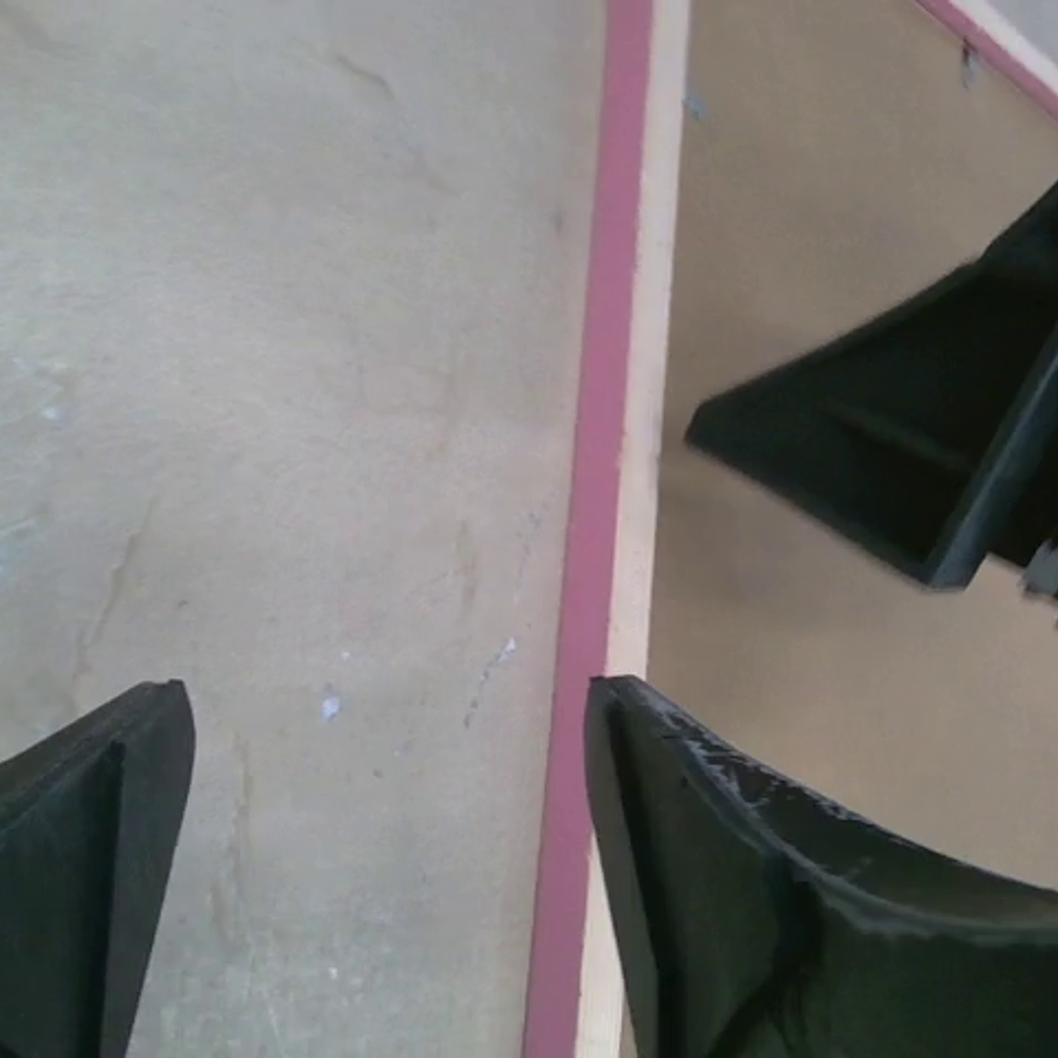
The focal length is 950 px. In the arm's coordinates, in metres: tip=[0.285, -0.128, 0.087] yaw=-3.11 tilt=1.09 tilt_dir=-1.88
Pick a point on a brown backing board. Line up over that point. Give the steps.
Brown backing board: at (922, 699)
Where the gripper would land: (218, 693)
Gap right in the image: about 0.279 m
Gap up in the image: about -0.004 m
Image right, in the arm's axes = (cos(yaw), sin(yaw)) = (cos(-3.11), sin(-3.11)) = (-1.000, -0.032)
Image up, in the arm's axes = (-sin(yaw), cos(yaw)) = (0.032, -1.000)
Move = gap right * image right + gap up * image up = 0.279 * (-1.000, -0.032) + (-0.004) * (0.032, -1.000) = (-0.279, -0.005) m
New position = tip + move = (0.285, -0.128) + (-0.279, -0.005) = (0.006, -0.133) m
Distance to move = sqrt((-0.279)^2 + (-0.005)^2) = 0.279 m
Already lined up (within 0.02 m)? 0.279 >= 0.02, so no
